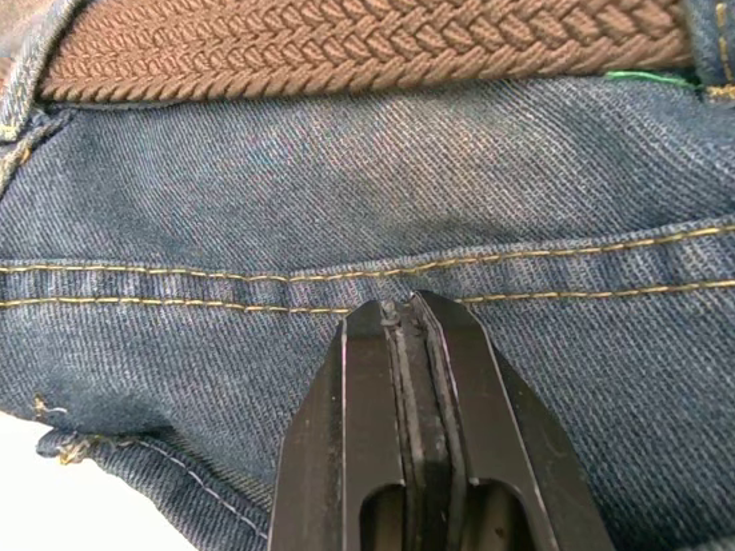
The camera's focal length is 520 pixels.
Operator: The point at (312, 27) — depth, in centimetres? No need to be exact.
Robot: approx. 11 centimetres
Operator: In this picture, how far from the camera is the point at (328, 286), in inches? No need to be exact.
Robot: approx. 4 inches
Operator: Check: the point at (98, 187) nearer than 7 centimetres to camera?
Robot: no
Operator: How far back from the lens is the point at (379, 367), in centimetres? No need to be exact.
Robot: approx. 7 centimetres
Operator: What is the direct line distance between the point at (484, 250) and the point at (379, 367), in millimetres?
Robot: approx. 34 millimetres
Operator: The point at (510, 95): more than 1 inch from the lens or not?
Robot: yes
